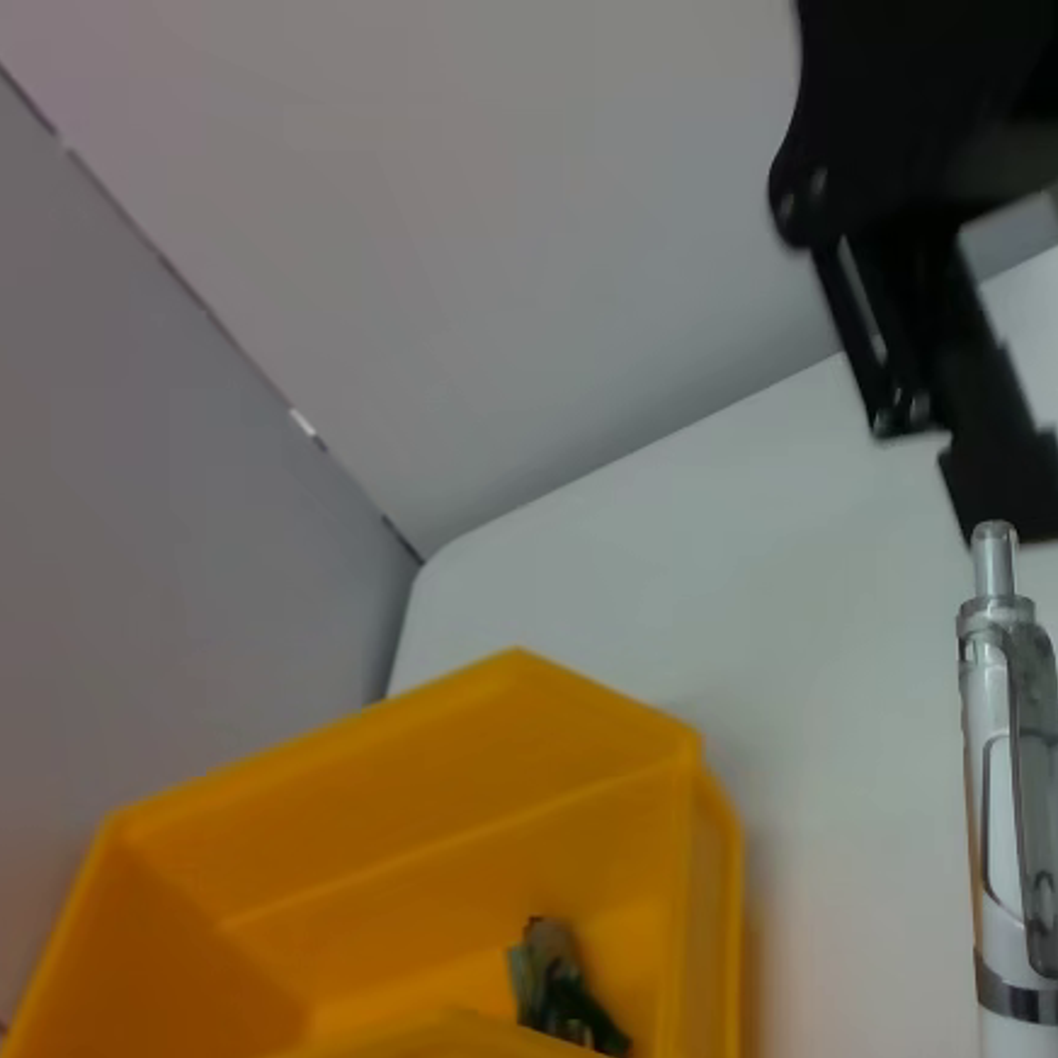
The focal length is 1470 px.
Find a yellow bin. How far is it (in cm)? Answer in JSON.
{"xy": [360, 896], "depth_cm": 55.4}
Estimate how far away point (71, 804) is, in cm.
55.0
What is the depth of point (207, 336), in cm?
76.9
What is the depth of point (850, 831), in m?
0.519
